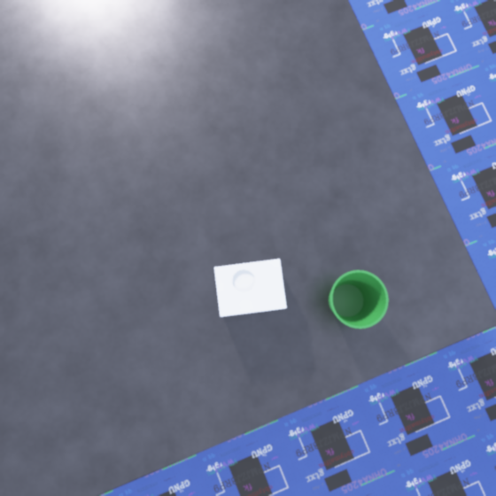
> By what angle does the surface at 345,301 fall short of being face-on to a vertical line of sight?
0 deg
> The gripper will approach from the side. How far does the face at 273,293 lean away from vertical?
90 deg
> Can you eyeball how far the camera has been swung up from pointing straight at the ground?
8 deg
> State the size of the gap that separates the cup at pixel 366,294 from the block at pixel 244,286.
6.5 centimeters
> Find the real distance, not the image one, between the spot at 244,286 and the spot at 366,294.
19.9 centimeters
